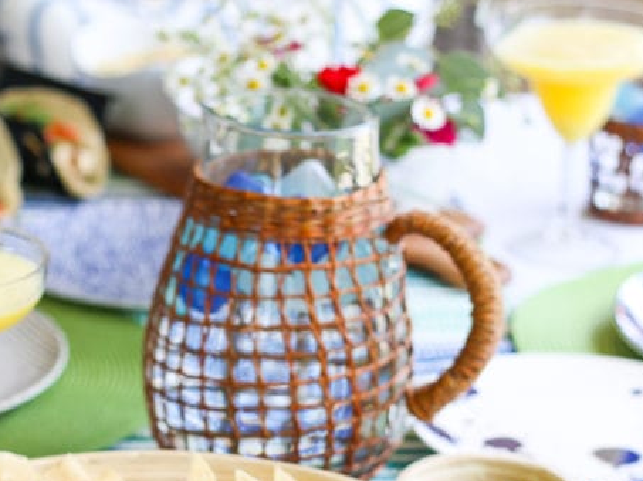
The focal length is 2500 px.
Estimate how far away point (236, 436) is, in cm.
154.3
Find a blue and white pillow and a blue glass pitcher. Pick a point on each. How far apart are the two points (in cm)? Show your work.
Blue and white pillow: at (139, 20), depth ≈ 219.3 cm
Blue glass pitcher: at (298, 304), depth ≈ 152.2 cm
Gap in the image plane ≈ 33.7 cm
Depth gap = 219.3 − 152.2 = 67.1 cm
Straight-line distance = √(gap in the image plane² + depth gap²) = √(33.7² + 67.1²) = 75.1 cm
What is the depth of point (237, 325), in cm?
152.2
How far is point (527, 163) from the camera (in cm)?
218.4
